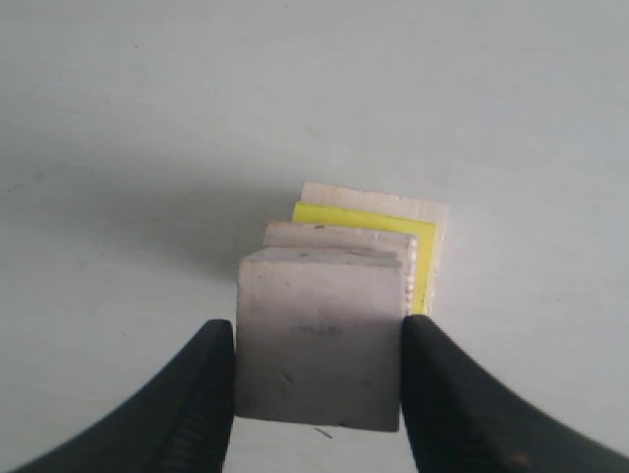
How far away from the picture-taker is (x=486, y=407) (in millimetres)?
77

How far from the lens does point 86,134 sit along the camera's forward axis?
1.279ft

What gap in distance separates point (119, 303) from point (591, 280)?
332mm

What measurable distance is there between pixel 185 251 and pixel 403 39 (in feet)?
0.719

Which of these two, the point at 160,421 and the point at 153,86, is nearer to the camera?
the point at 160,421

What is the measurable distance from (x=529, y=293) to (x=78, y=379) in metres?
0.335

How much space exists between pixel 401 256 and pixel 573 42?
25.4cm

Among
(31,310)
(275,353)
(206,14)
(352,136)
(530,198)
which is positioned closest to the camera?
(275,353)

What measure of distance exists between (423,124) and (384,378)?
0.259 m

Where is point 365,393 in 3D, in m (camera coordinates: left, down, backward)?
(-0.008, 0.026, -0.084)

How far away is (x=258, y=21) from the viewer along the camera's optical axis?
1.189ft

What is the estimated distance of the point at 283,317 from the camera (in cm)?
11.1

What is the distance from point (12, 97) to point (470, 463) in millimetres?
451

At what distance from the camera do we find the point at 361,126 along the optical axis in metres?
0.347

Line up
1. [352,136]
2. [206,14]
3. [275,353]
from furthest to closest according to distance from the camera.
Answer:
[206,14] → [352,136] → [275,353]

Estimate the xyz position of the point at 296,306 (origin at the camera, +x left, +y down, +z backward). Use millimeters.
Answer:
(4, 15, -111)

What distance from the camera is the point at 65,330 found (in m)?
0.392

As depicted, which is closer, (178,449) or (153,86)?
(178,449)

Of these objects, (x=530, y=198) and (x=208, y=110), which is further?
(x=208, y=110)

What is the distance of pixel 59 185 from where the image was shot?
394mm

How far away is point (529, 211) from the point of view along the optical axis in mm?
325

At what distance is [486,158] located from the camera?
0.330m

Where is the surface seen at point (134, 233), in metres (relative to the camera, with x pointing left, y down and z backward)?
(0.139, -0.002, -0.381)
